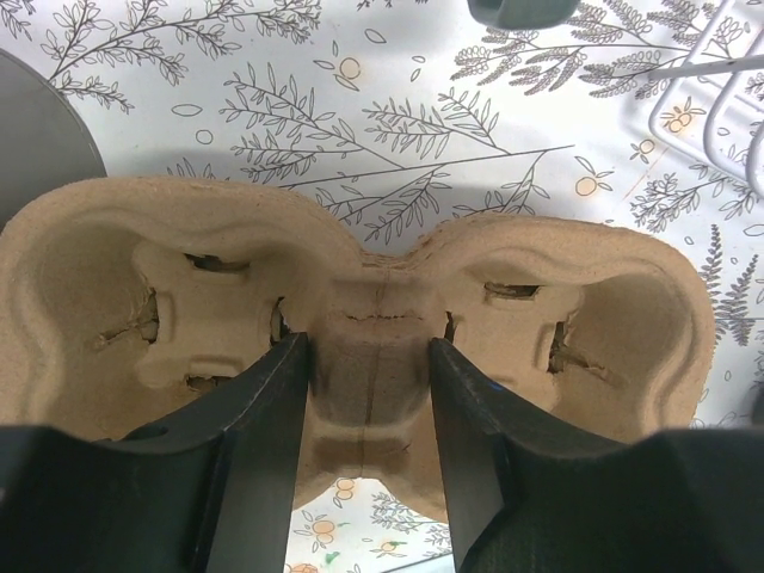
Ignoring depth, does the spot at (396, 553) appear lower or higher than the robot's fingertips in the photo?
The spot at (396, 553) is lower in the photo.
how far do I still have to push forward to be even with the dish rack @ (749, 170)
I'd say 1.6 centimetres.
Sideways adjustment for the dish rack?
About 9.5 centimetres to the right.
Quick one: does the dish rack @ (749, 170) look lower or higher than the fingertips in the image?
In the image, the dish rack @ (749, 170) appears higher than the fingertips.
